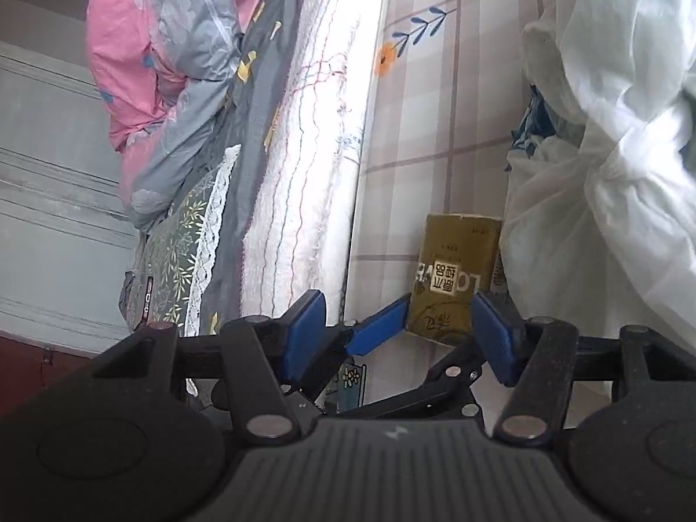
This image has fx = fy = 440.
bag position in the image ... (680, 76)
